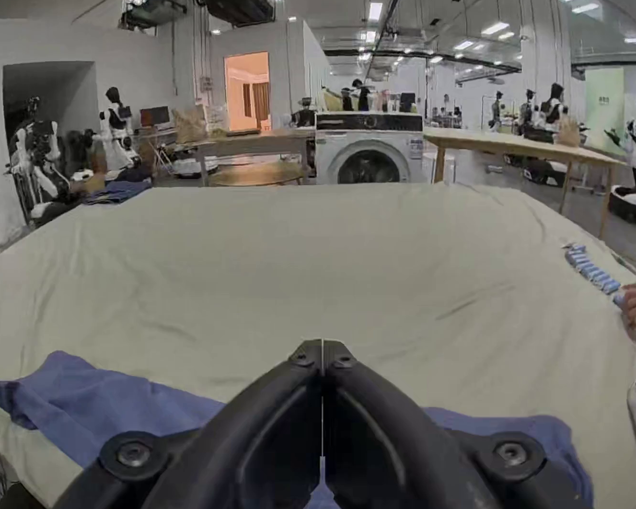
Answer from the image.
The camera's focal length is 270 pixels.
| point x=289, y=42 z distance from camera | 4.9m |
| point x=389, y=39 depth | 5.9m |
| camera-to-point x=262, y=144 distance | 1.5m |
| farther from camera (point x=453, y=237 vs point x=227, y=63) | point x=227, y=63 |
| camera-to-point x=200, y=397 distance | 0.3m |
